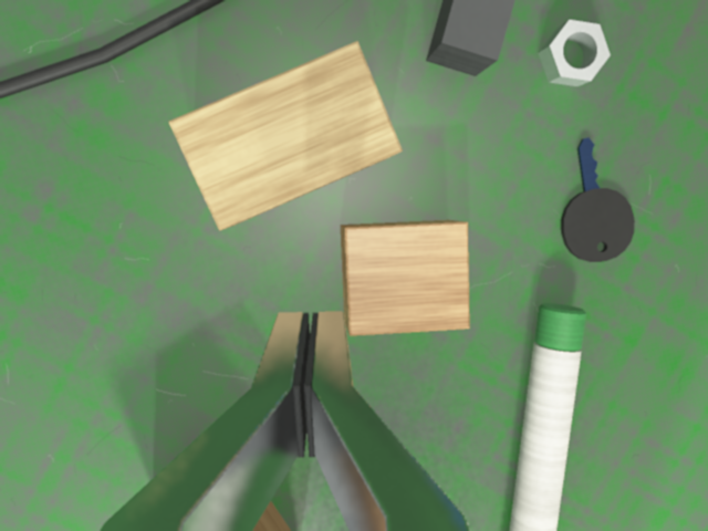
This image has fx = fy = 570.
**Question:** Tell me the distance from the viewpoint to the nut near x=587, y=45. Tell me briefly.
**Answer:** Roughly 20.4 centimetres.

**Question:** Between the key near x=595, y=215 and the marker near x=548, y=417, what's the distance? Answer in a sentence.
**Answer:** That's roughly 7.7 centimetres.

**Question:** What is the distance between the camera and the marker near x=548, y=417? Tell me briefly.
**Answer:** Looks like 20.7 centimetres.

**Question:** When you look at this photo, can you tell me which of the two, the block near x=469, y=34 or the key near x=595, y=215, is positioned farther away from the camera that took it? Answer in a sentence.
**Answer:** The key is further.

